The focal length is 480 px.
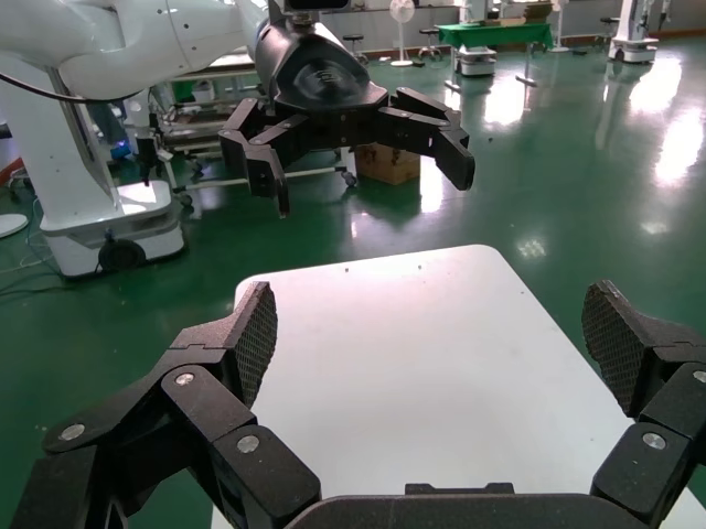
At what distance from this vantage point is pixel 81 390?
1.880 meters

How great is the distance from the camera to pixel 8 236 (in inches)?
117.68

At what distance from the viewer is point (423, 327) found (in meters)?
0.887

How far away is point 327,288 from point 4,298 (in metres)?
2.162

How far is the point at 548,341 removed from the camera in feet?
2.706

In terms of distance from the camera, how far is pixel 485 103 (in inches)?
185.56

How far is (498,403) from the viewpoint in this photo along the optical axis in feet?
2.371

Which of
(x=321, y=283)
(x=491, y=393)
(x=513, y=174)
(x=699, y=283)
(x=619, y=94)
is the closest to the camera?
(x=491, y=393)

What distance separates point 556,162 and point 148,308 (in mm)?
2806

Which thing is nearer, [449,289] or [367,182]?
[449,289]

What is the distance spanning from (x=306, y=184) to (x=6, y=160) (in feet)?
7.788

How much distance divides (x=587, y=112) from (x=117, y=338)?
4227mm

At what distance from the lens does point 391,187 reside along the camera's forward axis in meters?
3.204

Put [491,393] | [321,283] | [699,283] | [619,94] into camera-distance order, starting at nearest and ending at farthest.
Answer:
[491,393], [321,283], [699,283], [619,94]

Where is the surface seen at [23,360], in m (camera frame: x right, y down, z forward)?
(-1.323, 0.391, 2.050)

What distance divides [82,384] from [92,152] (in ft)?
3.402

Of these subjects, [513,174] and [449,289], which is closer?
[449,289]

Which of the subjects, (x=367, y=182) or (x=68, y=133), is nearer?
(x=68, y=133)

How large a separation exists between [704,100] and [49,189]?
17.707 feet

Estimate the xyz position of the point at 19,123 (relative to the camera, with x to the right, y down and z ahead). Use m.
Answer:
(-1.371, -0.581, 2.109)

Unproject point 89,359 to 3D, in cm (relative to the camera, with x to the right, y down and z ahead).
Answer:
(-105.4, 38.6, 202.5)

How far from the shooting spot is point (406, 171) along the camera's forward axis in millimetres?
3287

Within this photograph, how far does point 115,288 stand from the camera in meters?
2.453
